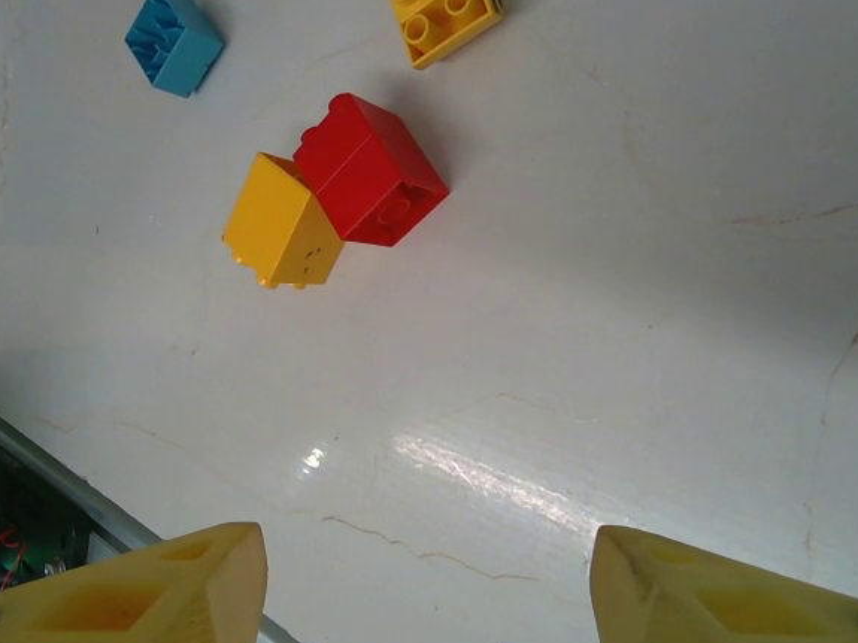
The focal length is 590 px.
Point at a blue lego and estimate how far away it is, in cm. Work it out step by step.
Location: (175, 41)
Endpoints: (133, 21), (213, 64)
Size in the image = √((213 - 133)² + (64 - 21)²) = 91 px
Actual size ≈ 4.0 cm
Distance from the camera = focal length · actual size / size in the image = 590 · 4.0 / 91 = 25.9 cm
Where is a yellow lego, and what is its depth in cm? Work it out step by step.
Location: (282, 223)
Endpoints: (246, 181), (309, 284)
Size in the image = √((309 - 246)² + (284 - 181)²) = 121 px
Actual size ≈ 4.5 cm
Distance from the camera = focal length · actual size / size in the image = 590 · 4.5 / 121 = 21.9 cm
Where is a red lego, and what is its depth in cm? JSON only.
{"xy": [372, 167], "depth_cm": 19.0}
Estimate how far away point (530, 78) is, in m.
0.193
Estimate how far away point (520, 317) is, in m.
0.201
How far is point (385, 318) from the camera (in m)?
0.229
